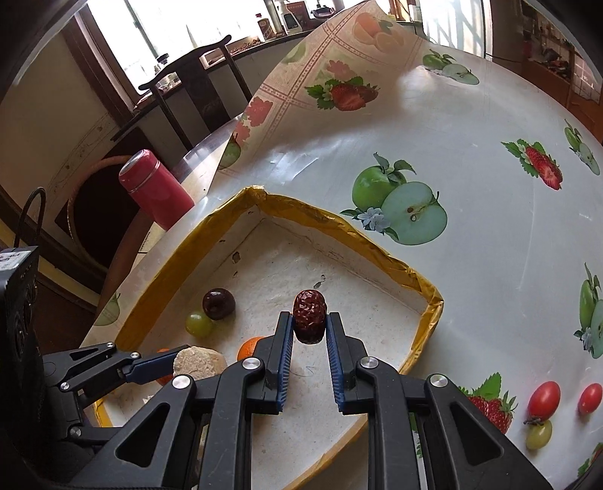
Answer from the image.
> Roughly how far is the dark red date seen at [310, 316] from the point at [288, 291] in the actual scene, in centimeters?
They're about 7.1 centimeters apart.
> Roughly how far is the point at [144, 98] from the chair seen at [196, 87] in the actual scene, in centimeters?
They're about 26.2 centimeters apart.
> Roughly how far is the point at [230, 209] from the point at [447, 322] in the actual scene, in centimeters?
They're about 19.9 centimeters apart.
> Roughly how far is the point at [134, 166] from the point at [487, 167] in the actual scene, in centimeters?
They're about 40.5 centimeters apart.
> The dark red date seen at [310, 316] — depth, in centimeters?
Looks like 11.9 centimeters.
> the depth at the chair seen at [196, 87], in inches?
28.3 inches.
